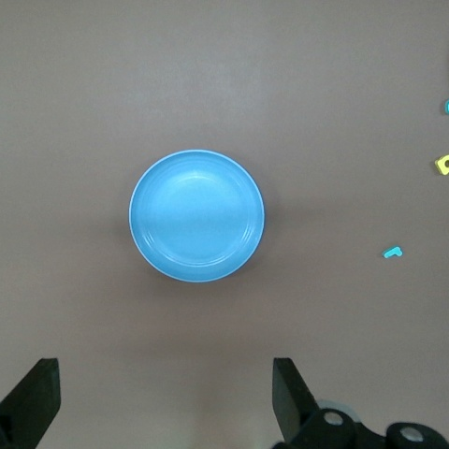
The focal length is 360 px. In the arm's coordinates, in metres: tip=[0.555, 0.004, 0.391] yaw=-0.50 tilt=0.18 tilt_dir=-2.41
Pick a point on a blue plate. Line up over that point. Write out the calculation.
Blue plate: at (196, 208)
Spot straight below the gripper: (198, 203)
Error right in the image ≈ -0.002 m
Error up in the image ≈ -0.006 m
Image right, in the arm's axes = (cos(yaw), sin(yaw)) = (cos(-0.50), sin(-0.50)) = (0.878, -0.479)
Image up, in the arm's axes = (-sin(yaw), cos(yaw)) = (0.479, 0.878)
Move = error right × image right + error up × image up = -0.002 × (0.878, -0.479) + (-0.006) × (0.479, 0.878) = (-0.005, -0.004) m
Goal = tip + move = (0.555, 0.004) + (-0.005, -0.004) = (0.550, 0.000) m
Distance to move = √((-0.005)² + (-0.004)²) = 0.006 m
Lined up before the move (within 0.02 m)? 0.006 < 0.02, so yes
